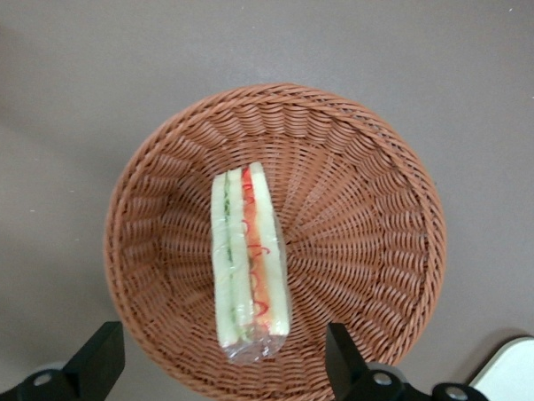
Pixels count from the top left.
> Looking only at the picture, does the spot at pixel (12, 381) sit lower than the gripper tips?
yes
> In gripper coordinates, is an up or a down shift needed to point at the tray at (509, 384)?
down
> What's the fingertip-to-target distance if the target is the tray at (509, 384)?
37.5 cm
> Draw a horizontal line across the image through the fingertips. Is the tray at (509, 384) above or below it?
below
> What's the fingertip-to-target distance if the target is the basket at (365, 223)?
20.5 cm
